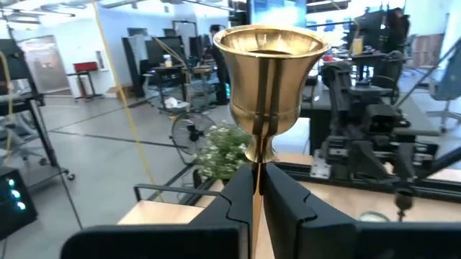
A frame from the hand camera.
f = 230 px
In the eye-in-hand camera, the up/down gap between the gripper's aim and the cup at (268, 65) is 50 mm up.
